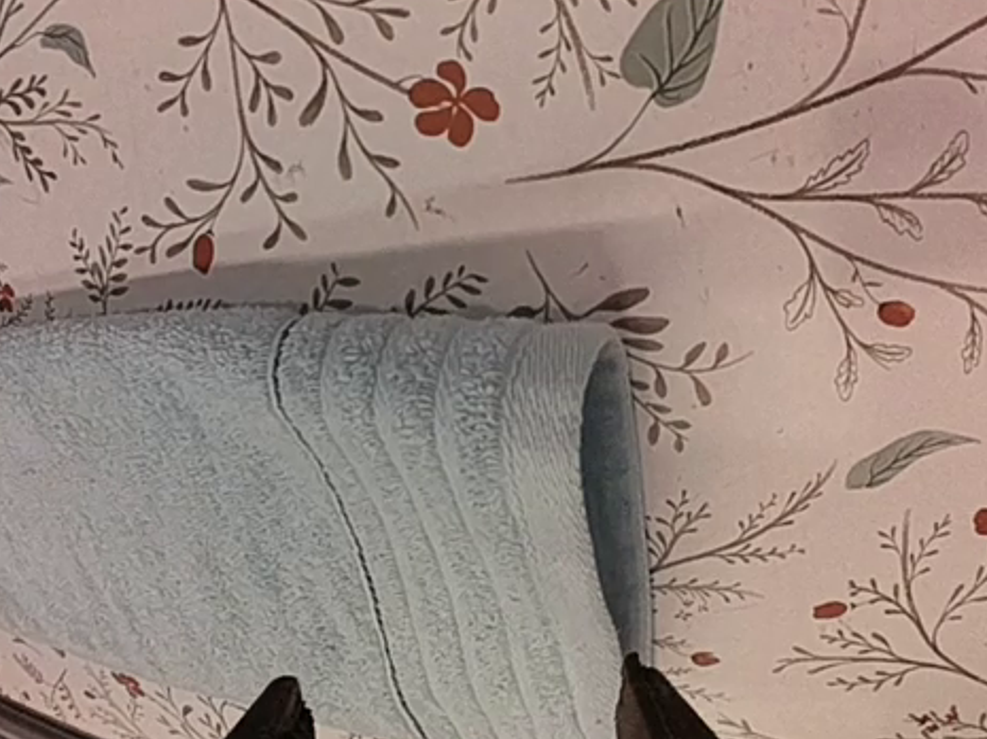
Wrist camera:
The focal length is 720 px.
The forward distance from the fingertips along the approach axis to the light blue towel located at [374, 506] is 7.4 cm.
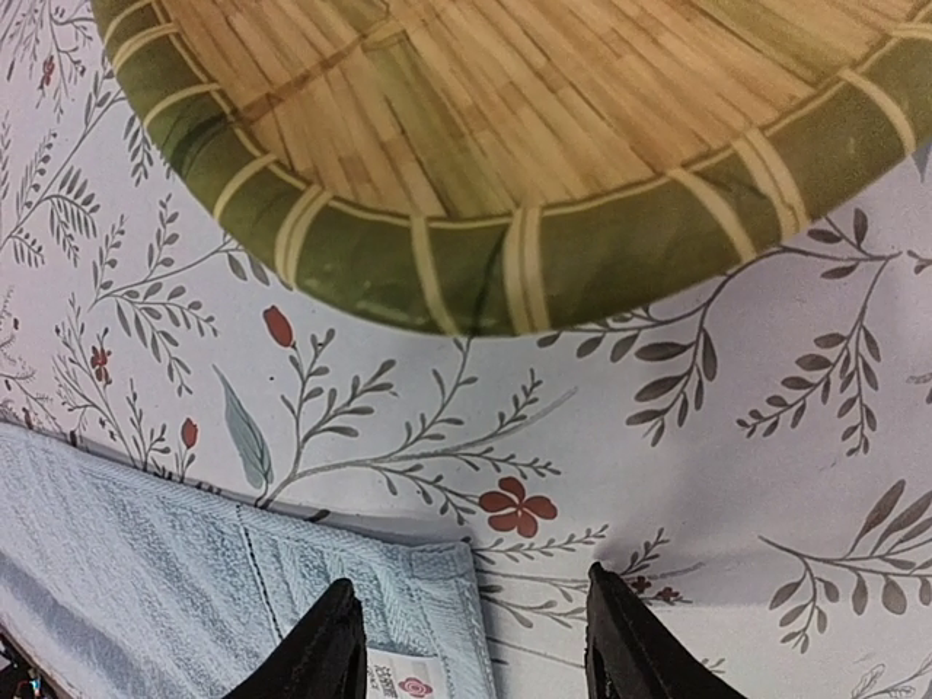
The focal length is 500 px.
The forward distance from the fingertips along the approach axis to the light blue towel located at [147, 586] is 3.7 cm.
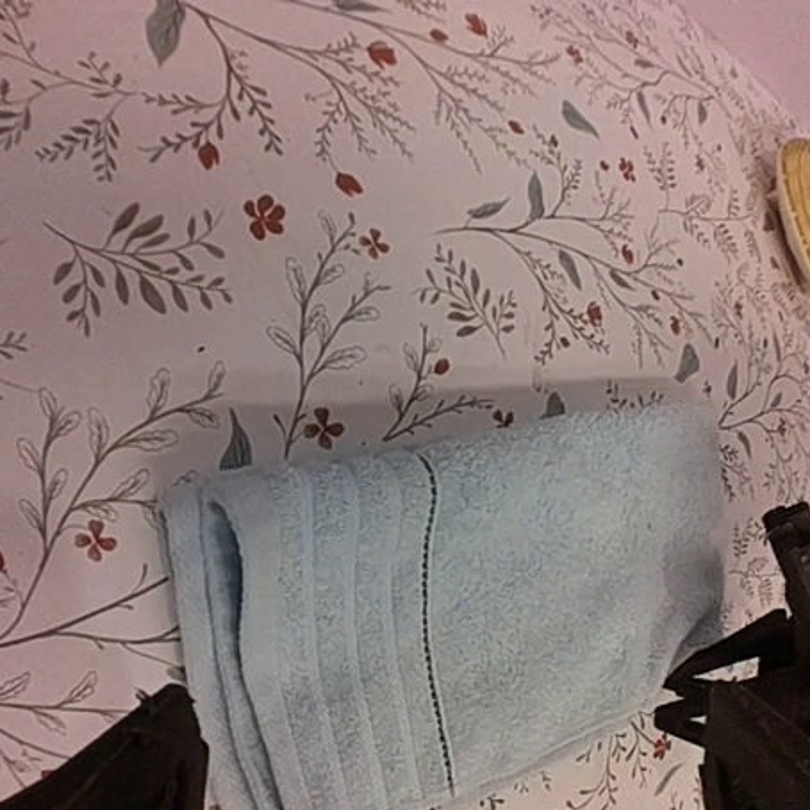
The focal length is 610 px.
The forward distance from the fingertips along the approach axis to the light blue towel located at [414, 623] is 9.4 cm.
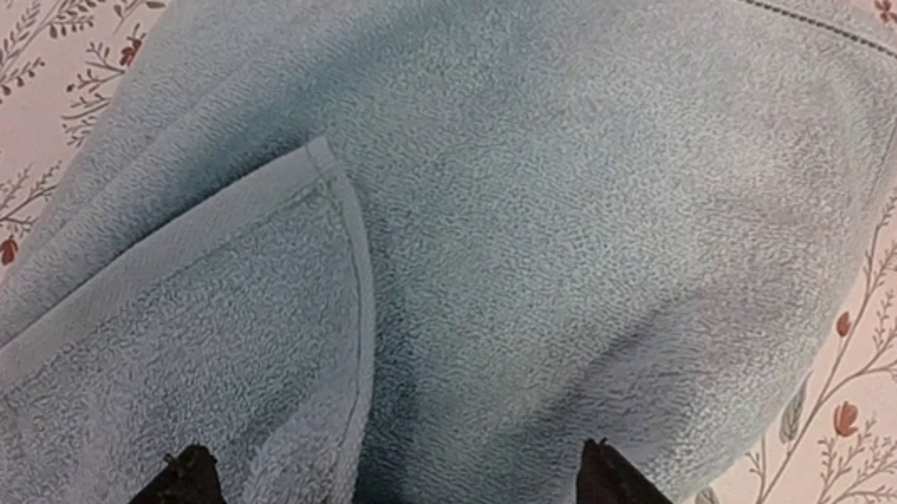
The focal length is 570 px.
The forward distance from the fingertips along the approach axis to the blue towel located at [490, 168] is 10.1 cm.
